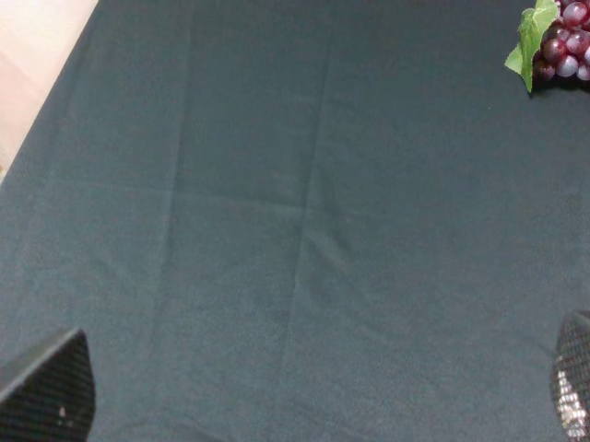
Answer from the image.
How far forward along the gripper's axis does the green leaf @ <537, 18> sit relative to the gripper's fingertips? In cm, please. 39.2
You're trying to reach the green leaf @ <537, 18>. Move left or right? right
